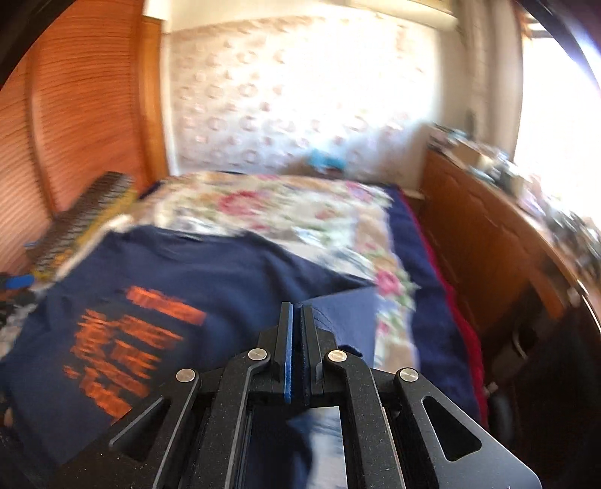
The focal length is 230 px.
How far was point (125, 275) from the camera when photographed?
0.995ft

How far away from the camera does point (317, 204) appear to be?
3.703 ft

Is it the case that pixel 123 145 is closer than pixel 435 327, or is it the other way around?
pixel 435 327

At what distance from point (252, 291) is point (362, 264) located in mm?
174

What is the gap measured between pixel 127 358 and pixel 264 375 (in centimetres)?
24.5

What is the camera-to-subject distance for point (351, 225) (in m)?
0.98

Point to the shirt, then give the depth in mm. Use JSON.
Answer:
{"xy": [210, 271], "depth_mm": 321}

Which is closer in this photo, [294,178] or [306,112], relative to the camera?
[294,178]

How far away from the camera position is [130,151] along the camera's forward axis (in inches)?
38.89

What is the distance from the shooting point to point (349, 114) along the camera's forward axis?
1.66m

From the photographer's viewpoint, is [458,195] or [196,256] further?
[458,195]

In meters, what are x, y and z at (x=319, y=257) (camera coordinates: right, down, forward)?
(0.040, 0.014, 0.365)

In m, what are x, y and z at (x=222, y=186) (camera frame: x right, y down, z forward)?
(-0.424, -0.369, 1.284)

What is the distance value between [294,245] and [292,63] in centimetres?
185.1

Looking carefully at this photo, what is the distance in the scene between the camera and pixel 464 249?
1.15 meters

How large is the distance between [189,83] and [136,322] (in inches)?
88.56

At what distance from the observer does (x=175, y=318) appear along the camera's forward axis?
256 mm

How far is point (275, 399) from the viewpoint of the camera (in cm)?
6.5
